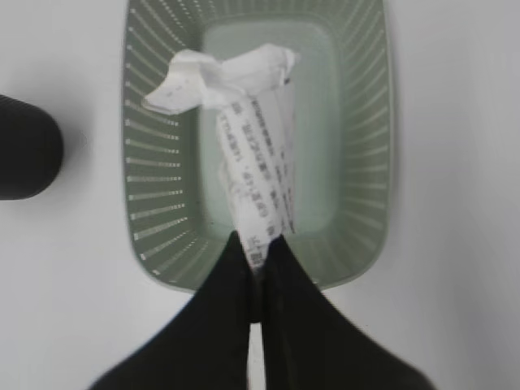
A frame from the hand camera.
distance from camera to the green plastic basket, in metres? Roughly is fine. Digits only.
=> 0.28
